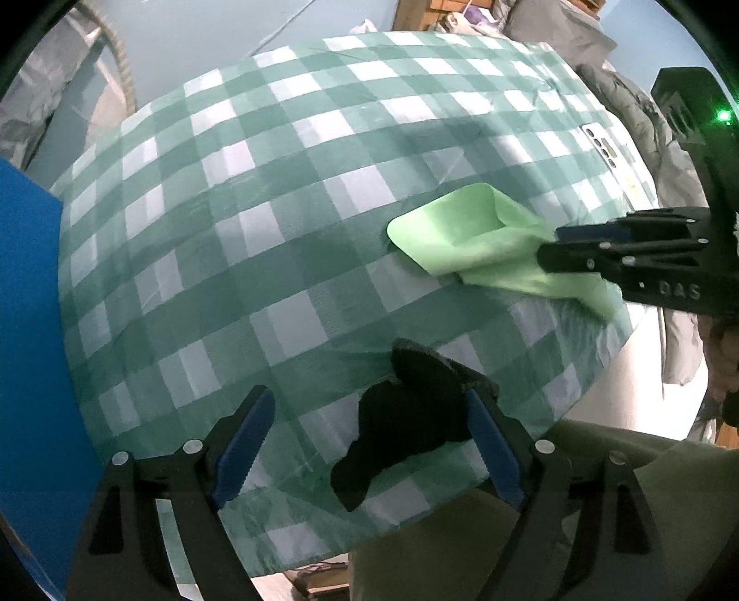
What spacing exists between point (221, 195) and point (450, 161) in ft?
0.504

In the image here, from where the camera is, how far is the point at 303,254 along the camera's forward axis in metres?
0.151

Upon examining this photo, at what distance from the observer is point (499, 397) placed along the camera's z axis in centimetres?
15.3

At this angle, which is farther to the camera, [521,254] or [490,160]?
[490,160]

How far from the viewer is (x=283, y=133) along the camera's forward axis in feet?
0.524

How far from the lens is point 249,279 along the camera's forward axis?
14.5 centimetres

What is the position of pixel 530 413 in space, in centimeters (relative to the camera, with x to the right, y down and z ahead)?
(10.7, 6.7, 15.4)

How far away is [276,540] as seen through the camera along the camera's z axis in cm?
12.4

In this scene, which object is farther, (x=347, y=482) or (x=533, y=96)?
(x=533, y=96)

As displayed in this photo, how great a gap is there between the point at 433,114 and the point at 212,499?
253 millimetres

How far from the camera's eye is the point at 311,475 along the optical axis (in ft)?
0.440

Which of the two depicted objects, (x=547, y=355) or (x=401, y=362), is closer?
(x=401, y=362)

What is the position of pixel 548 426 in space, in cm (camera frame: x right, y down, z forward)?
(12.6, 8.0, 15.4)

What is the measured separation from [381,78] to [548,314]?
0.226 meters

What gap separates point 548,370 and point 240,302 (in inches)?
7.74

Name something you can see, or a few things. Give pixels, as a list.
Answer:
- blue flat board (27,347)

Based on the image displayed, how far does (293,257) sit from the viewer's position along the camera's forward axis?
0.491ft

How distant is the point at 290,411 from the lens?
0.138 m
